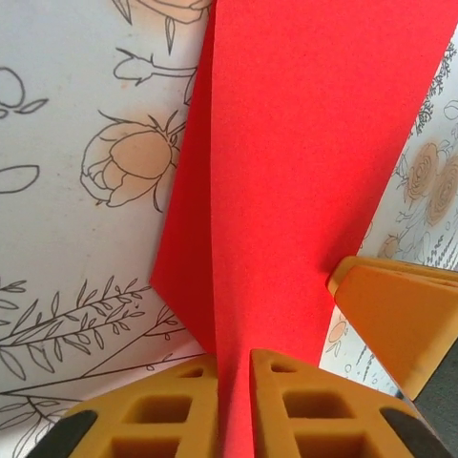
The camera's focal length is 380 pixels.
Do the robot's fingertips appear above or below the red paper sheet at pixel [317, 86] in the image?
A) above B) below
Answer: B
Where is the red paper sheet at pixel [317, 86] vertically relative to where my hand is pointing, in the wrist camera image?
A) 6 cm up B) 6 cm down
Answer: A
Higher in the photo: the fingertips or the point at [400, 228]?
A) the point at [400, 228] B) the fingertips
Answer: A
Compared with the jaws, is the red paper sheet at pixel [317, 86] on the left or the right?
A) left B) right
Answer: B
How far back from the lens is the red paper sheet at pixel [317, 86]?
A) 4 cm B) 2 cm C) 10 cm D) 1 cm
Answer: C
